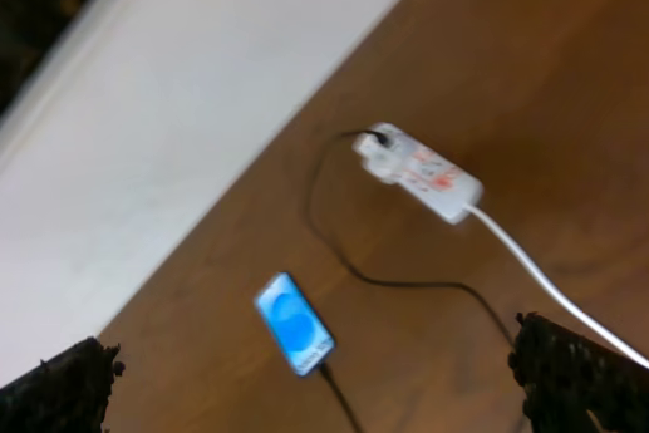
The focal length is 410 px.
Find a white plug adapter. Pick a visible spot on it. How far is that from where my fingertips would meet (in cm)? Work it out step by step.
Where the fingertips would meet: pixel (296, 365), depth ≈ 9.5 cm
White plug adapter: pixel (399, 161), depth ≈ 56.6 cm
Ahead = object depth - fingertip depth = 56.6 - 9.5 = 47.1 cm
Right of the fingertips ≈ 14.2 cm
Down from the fingertips ≈ -11.1 cm
Straight-line distance = √(ahead² + right² + down²) = √(47.1² + 14.2² + (-11.1)²) = 50.4 cm
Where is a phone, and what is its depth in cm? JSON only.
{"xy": [303, 336], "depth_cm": 60.1}
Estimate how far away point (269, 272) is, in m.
0.69
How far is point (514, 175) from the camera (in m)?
0.52
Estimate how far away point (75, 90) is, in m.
0.61
